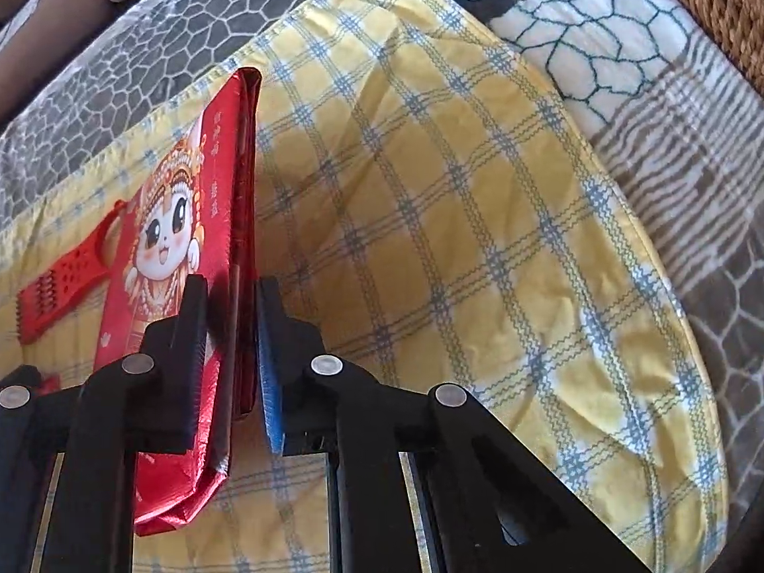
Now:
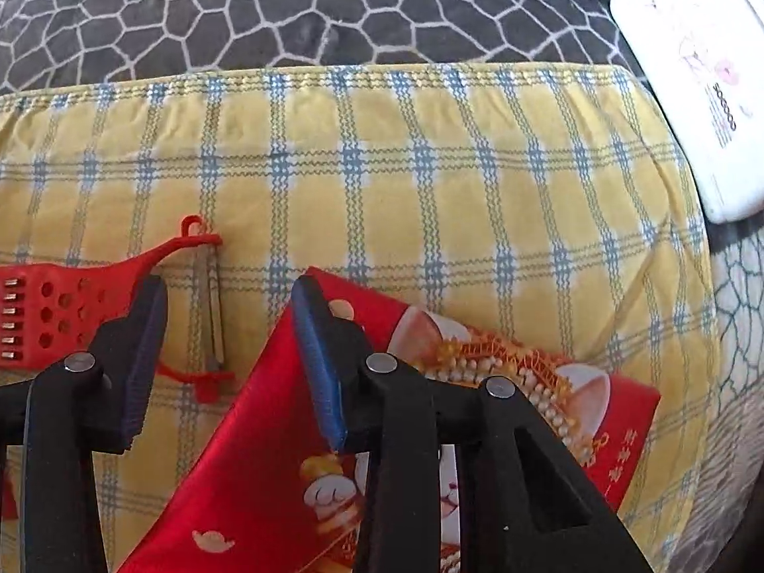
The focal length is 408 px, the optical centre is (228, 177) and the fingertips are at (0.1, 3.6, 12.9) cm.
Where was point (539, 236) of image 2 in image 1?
[284, 109]
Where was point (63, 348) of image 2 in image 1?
[72, 287]
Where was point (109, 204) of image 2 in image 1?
[88, 219]
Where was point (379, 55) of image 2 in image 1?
[195, 78]
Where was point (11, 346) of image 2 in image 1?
[51, 303]
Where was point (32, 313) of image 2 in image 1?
[59, 281]
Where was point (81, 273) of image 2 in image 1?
[75, 250]
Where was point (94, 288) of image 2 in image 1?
[81, 253]
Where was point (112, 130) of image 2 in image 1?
[84, 186]
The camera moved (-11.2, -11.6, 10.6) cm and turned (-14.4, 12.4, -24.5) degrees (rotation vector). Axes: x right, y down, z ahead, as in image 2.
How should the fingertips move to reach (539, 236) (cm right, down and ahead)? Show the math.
Same point in image 1: (284, 109)
Lens distortion: too large to triangulate
Estimated depth ~ 12.7 cm
Right of the camera ~ 12.4 cm
Down from the camera ~ 2.3 cm
From the fingertips = (right, down, depth) - fingertips = (12.4, 2.3, 12.7) - (0.1, 3.6, 12.9) = (12.3, -1.3, -0.2) cm
Between the fingers? no
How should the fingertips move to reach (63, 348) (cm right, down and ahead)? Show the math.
Same point in image 1: (72, 287)
Lens distortion: large, but it mostly cancels out here
Corrected for the turn = (72, 287) rotated by (14.4, -12.4, 24.5) degrees = (-49, 90)
Shift in y = 90 - 348 = -258 px
Pixels from centre = 90 - 177 = -87 px
Depth = (focal length * move down - pixels from centre * move ahead) / shift = (408 * (-11.6) - (-87) * 10.6) / (-258) = (-4732.8 - (-922.2)) / (-258) = -3810.6 / (-258) = 14.8 cm
Right of the camera ~ -6.8 cm
Down from the camera ~ 7.0 cm
From the fingertips = (right, down, depth) - fingertips = (-6.8, 7.0, 14.8) - (0.1, 3.6, 12.9) = (-6.9, 3.4, 1.9) cm
Between the fingers? no
